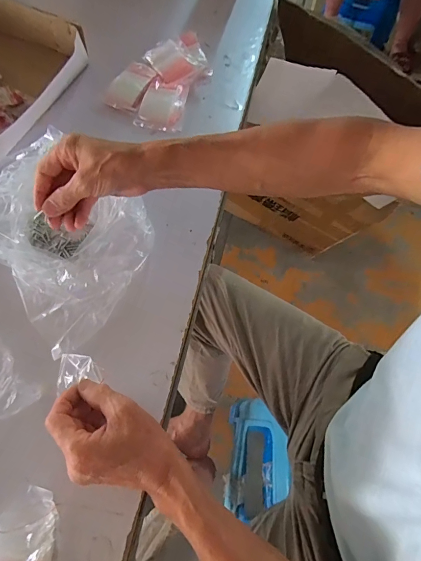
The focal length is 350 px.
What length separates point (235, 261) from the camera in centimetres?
131.3

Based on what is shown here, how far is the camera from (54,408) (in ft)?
1.006

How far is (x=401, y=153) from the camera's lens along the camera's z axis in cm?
32.8

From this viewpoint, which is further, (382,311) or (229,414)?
(382,311)

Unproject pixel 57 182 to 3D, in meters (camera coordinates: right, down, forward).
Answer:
(-0.172, -0.109, 0.385)

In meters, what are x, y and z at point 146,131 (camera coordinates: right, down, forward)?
(-0.104, -0.238, 0.568)

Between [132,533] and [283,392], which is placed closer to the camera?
[132,533]

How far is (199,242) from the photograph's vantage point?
477 mm

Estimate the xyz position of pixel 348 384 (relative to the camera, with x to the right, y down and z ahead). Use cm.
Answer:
(18.8, 14.4, 48.0)

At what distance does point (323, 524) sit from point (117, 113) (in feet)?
2.128

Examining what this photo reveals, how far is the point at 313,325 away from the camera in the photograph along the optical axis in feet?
1.903

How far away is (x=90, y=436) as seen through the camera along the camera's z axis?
0.940 ft

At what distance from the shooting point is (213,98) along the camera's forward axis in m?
0.605

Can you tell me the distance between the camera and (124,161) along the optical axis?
1.189ft

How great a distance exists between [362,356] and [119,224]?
38.5cm

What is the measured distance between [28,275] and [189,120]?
0.356 meters

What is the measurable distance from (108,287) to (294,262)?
1064 millimetres

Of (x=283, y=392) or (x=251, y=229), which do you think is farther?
(x=251, y=229)

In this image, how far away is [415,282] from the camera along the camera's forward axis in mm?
1386

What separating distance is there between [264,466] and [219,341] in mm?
254

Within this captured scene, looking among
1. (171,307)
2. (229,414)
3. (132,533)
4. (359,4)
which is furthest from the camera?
(359,4)

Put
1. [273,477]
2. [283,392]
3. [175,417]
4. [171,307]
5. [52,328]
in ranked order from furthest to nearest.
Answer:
[175,417] → [273,477] → [283,392] → [171,307] → [52,328]

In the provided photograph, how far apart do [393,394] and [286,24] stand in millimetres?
1042
